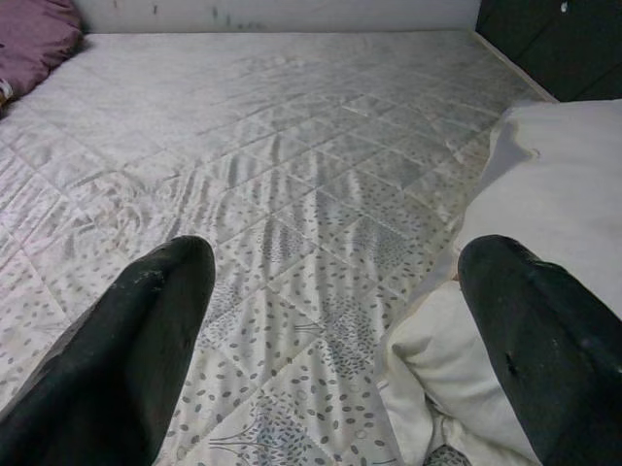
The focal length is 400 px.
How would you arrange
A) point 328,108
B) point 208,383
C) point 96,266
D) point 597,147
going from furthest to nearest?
point 328,108, point 96,266, point 597,147, point 208,383

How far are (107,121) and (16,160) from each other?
179mm

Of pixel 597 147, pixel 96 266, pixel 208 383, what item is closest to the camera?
pixel 208 383

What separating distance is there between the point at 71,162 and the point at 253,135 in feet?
1.061

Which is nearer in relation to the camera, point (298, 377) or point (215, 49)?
point (298, 377)

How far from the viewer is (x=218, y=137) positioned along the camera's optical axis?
75.3 cm

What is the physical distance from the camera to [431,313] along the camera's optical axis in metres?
0.332

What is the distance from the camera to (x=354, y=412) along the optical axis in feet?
1.225

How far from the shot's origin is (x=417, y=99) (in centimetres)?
88.2

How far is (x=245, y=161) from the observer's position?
69.3 cm

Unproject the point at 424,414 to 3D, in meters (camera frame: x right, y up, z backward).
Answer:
(0.096, -0.159, -0.344)

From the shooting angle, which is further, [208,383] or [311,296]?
[311,296]

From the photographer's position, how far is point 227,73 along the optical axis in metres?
0.988

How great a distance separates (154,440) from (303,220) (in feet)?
1.668

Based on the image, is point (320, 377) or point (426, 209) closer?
point (320, 377)

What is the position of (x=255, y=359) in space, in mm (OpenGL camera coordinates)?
(-61, -133, -412)

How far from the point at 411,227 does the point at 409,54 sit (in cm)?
72.3

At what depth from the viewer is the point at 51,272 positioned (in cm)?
50.3

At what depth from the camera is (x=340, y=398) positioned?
382 millimetres

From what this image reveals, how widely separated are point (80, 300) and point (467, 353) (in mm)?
431

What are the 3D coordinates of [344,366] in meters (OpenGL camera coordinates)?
(0.032, -0.138, -0.407)

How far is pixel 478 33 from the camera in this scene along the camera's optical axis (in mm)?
1203

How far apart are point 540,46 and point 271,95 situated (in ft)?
2.101
